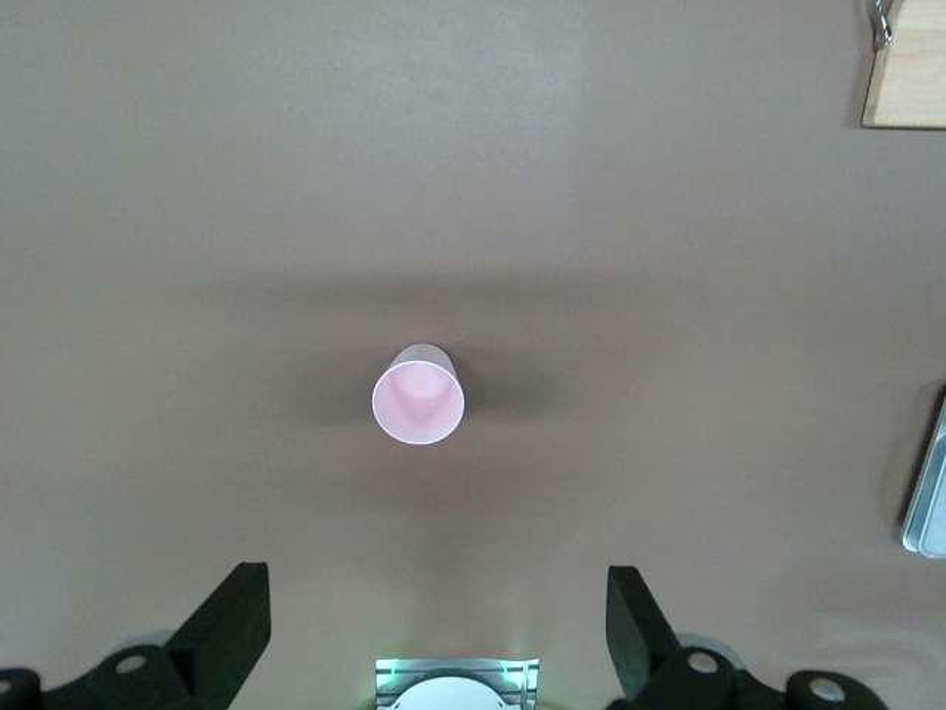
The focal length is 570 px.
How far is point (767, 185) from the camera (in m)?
0.508
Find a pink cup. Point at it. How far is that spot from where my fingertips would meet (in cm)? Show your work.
Where the fingertips would meet: pixel (441, 578), depth ≈ 16.4 cm
Pink cup: pixel (419, 392), depth ≈ 55.1 cm
Forward = object depth - fingertip depth = 55.1 - 16.4 = 38.7 cm
Right of the fingertips ≈ -4.6 cm
Down from the fingertips ≈ -3.2 cm
Straight-line distance = √(forward² + right² + down²) = √(38.7² + (-4.6)² + (-3.2)²) = 39.1 cm
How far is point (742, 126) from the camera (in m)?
0.490
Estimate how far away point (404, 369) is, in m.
0.543
